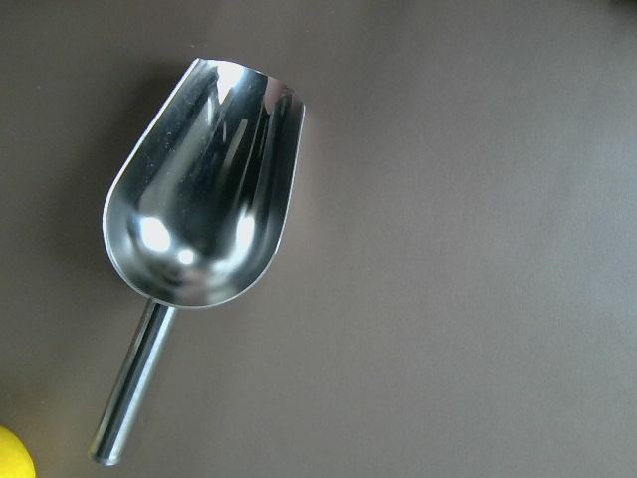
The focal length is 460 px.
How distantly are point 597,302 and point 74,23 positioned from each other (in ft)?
1.237

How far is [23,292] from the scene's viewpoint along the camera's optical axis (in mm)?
297

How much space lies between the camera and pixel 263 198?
26.9cm

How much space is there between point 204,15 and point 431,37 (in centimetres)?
14.0

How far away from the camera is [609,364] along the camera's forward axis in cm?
30.8

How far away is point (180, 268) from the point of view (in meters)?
0.268

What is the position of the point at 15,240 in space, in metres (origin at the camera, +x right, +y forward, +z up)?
(-0.194, 0.293, -0.002)

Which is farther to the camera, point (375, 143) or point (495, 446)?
point (495, 446)

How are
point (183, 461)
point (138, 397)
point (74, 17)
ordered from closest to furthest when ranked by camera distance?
point (138, 397), point (74, 17), point (183, 461)

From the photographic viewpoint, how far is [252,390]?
30.7 cm

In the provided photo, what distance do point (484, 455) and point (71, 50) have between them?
1.231 ft

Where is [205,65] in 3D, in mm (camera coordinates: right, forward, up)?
(-66, 265, 99)

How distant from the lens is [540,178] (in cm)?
29.5

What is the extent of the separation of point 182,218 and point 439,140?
0.165 meters

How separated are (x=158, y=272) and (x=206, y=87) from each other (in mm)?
110

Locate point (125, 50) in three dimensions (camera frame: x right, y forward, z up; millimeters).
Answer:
(-119, 282, 115)

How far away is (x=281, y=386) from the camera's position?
1.007ft

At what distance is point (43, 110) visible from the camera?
285 mm

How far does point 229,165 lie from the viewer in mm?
272

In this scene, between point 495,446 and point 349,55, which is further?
point 495,446

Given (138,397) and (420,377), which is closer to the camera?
(138,397)

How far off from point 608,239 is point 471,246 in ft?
0.296

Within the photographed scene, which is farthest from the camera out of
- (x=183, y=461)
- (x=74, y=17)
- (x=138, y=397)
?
(x=183, y=461)
